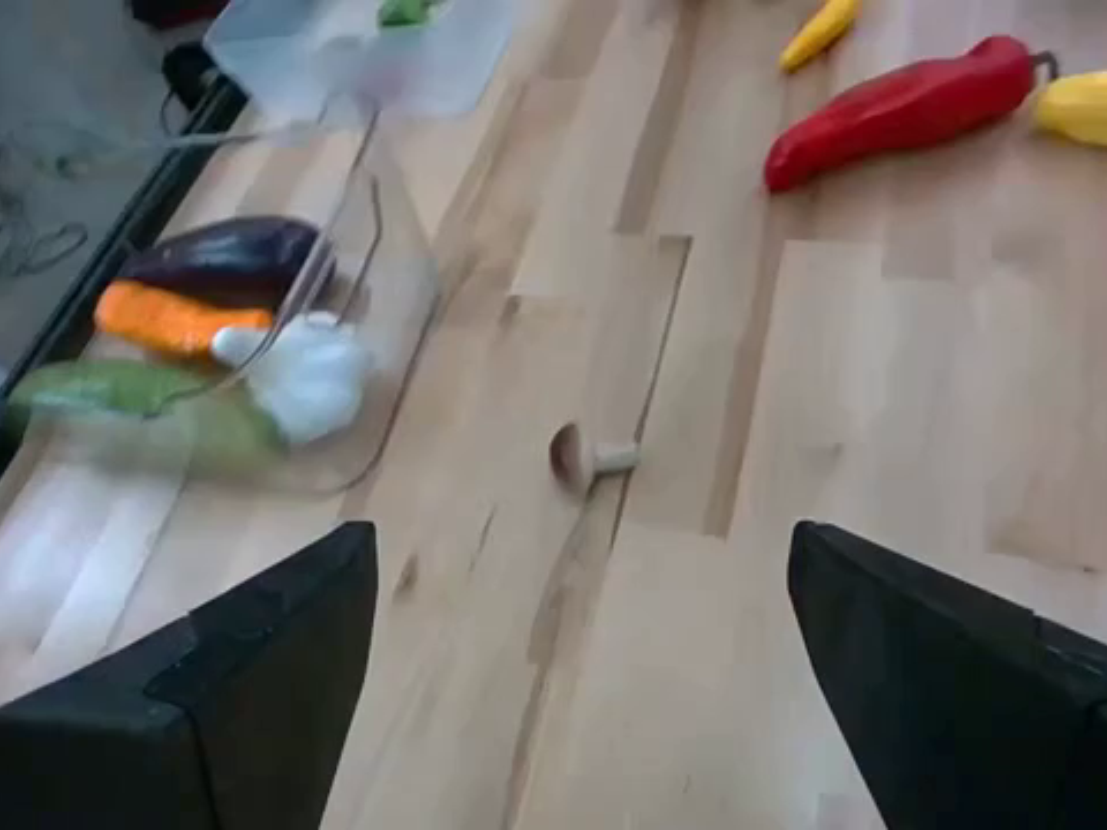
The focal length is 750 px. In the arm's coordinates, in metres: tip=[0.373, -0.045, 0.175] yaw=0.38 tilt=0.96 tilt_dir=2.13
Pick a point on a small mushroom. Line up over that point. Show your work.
Small mushroom: at (586, 453)
Spot straight below the gripper: (680, 759)
Gap right in the image ≈ -0.022 m
Gap up in the image ≈ 0.112 m
Image right, in the arm's axes = (cos(yaw), sin(yaw)) = (cos(0.38), sin(0.38)) = (0.929, 0.371)
Image up, in the arm's axes = (-sin(yaw), cos(yaw)) = (-0.371, 0.929)
Move = gap right · image right + gap up · image up = -0.022 · (0.929, 0.371) + 0.112 · (-0.371, 0.929) = (-0.062, 0.096) m
Target = tip + move = (0.373, -0.045) + (-0.062, 0.096) = (0.311, 0.051) m
Distance to move = √((-0.062)² + 0.096²) = 0.114 m
Lined up before the move (within 0.02 m)? 0.114 ≥ 0.02, so no
